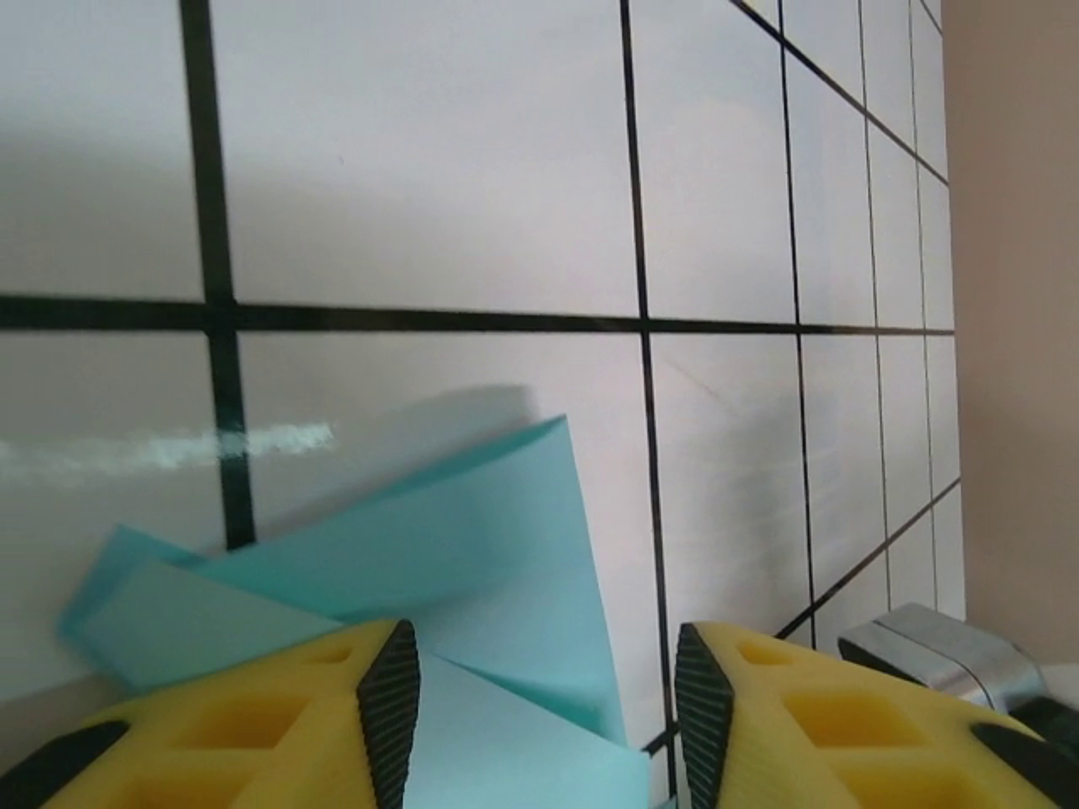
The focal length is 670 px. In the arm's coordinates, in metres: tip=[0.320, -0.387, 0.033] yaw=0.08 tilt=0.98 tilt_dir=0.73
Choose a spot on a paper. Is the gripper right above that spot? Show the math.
Paper: pixel (491, 540)
Going straight down, the gripper lands at: (432, 623)
Gap right in the picture: about 0.013 m
Gap up in the picture: about 0.012 m
Picture right, in the arm's axes = (cos(yaw), sin(yaw)) = (cos(0.08), sin(0.08)) = (0.997, 0.080)
Picture up, in the arm's axes = (-sin(yaw), cos(yaw)) = (-0.080, 0.997)
Move = gap right * picture right + gap up * picture up = 0.013 * (0.997, 0.080) + 0.012 * (-0.080, 0.997) = (0.012, 0.013) m
Goal = tip + move = (0.320, -0.387) + (0.012, 0.013) = (0.332, -0.374) m
Length of the move = sqrt(0.012^2 + 0.013^2) = 0.018 m
Lined up (within 0.02 m)? 0.018 < 0.02, so yes
